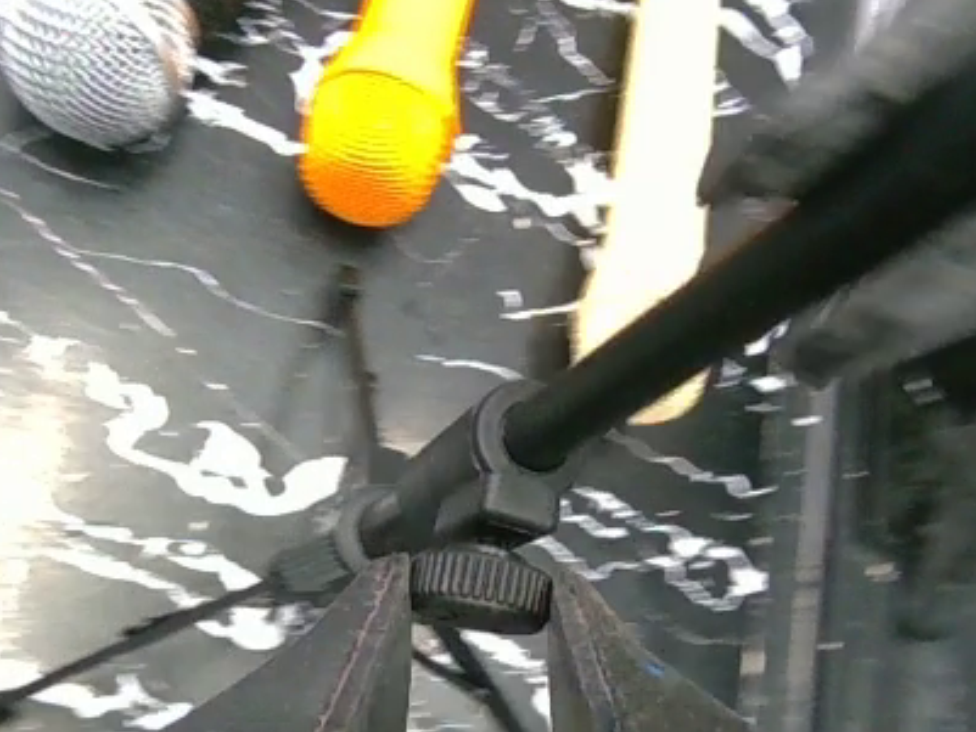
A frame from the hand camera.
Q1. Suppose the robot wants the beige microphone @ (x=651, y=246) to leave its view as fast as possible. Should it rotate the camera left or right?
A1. left

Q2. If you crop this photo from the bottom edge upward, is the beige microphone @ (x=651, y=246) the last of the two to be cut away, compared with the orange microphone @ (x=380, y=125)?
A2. no

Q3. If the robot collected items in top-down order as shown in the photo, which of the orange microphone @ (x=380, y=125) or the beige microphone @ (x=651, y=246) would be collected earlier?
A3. the orange microphone

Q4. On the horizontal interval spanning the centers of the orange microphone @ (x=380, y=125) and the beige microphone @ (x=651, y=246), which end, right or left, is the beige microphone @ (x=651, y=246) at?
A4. right

